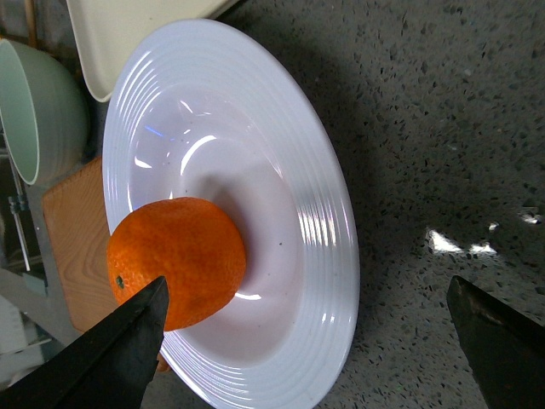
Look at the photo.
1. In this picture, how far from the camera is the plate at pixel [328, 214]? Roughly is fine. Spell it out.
Thirteen centimetres.
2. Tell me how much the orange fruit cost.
The photo doesn't show what the fruit cost, so I can't tell.
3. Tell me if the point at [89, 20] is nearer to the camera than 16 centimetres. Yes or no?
No.
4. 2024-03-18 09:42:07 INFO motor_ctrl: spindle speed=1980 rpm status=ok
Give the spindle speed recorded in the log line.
The recorded spindle speed is 1980 rpm.
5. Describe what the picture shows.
An orange citrus fruit sits on a shiny white plate on a speckled dark grey surface, with a pale green container and a brown board at the left and dark gripper fingers at the bottom edge.
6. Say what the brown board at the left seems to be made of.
It seems to be made of wood.
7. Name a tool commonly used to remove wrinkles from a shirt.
A clothes iron
